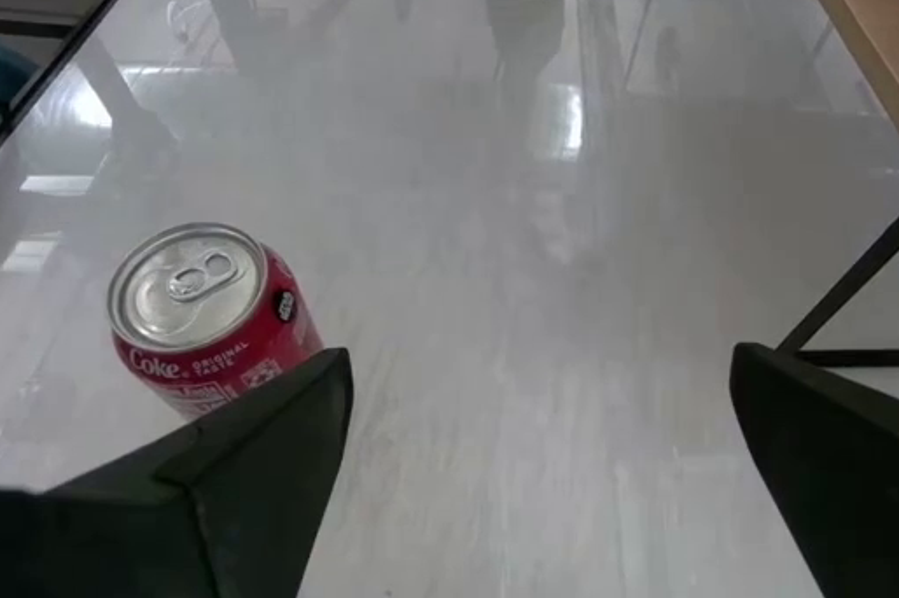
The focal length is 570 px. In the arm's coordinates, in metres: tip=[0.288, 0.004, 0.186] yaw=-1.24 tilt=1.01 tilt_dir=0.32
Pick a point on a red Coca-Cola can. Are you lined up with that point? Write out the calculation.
Red Coca-Cola can: at (214, 329)
Spot straight below the gripper: (499, 578)
Error right in the image ≈ -0.102 m
Error up in the image ≈ 0.052 m
Image right, in the arm's axes = (cos(yaw), sin(yaw)) = (cos(-1.24), sin(-1.24)) = (0.325, -0.946)
Image up, in the arm's axes = (-sin(yaw), cos(yaw)) = (0.946, 0.325)
Move = error right · image right + error up · image up = -0.102 · (0.325, -0.946) + 0.052 · (0.946, 0.325) = (0.016, 0.113) m
Goal = tip + move = (0.288, 0.004) + (0.016, 0.113) = (0.304, 0.117) m
Length of the move = √(0.016² + 0.113²) = 0.114 m
Lined up (within 0.02 m)? 0.114 ≥ 0.02, so no
